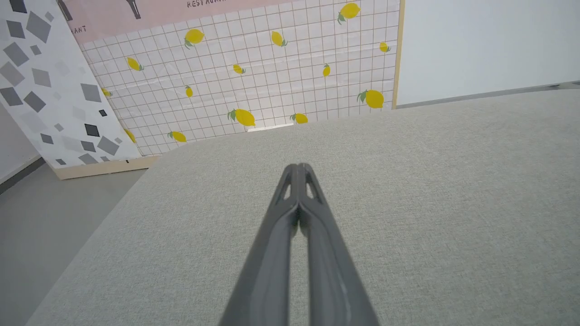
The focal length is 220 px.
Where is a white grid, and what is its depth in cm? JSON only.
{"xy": [282, 88], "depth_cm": 95.6}
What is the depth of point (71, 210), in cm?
99.9
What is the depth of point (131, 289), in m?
0.236
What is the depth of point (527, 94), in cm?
47.7
